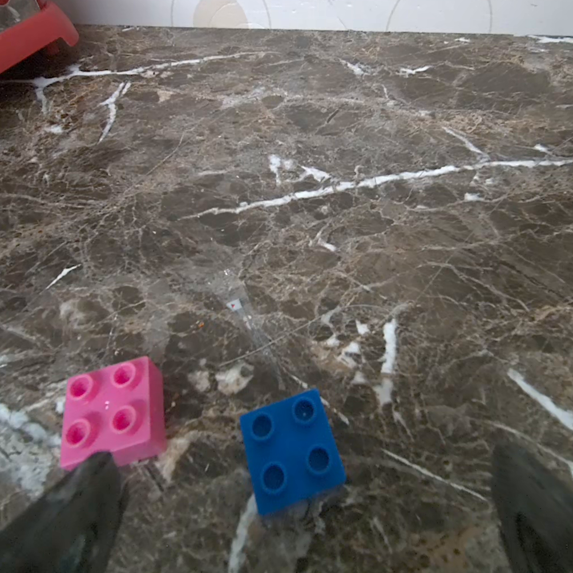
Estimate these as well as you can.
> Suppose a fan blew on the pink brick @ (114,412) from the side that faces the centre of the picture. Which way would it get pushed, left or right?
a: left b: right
a
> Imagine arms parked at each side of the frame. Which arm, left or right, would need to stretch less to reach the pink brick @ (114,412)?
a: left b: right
a
